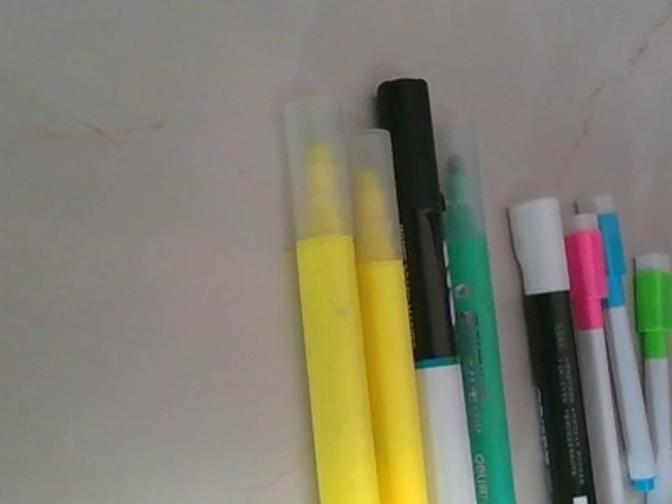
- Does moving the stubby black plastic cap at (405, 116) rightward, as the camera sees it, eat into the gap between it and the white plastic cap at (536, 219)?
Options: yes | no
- yes
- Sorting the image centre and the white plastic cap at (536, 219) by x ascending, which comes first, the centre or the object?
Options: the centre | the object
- the centre
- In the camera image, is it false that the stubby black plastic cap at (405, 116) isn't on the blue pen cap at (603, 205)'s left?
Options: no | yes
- yes
